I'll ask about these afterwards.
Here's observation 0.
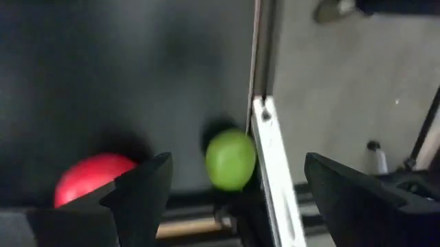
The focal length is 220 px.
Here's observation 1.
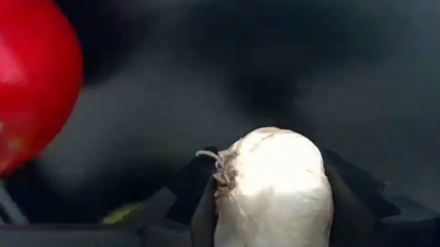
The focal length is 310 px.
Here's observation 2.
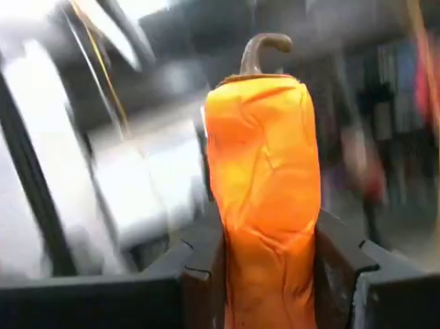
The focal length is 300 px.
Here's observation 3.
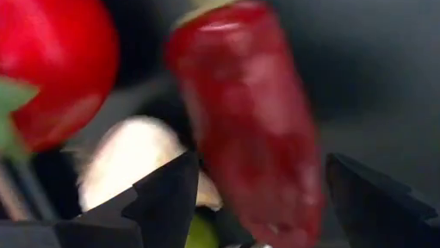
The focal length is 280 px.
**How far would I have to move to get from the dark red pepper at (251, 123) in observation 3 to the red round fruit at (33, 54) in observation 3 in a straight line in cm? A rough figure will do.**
7 cm

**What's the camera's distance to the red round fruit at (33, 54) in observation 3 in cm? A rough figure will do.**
That's 8 cm.

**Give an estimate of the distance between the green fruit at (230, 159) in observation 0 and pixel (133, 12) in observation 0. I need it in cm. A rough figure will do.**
I get 14 cm.

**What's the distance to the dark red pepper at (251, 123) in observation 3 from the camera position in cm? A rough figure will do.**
Roughly 10 cm.

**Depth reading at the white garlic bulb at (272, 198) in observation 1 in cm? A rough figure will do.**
8 cm from the camera.

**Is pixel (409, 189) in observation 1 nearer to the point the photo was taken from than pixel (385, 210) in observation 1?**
No.

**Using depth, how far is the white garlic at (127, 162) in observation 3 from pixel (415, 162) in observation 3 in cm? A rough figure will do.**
My estimate is 13 cm.

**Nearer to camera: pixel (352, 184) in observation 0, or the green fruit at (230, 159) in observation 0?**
Pixel (352, 184) in observation 0 is nearer.

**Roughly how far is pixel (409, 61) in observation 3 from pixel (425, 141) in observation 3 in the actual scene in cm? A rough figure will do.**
Somewhere around 4 cm.

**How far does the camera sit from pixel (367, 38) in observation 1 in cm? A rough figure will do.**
Pixel (367, 38) in observation 1 sits about 11 cm away.

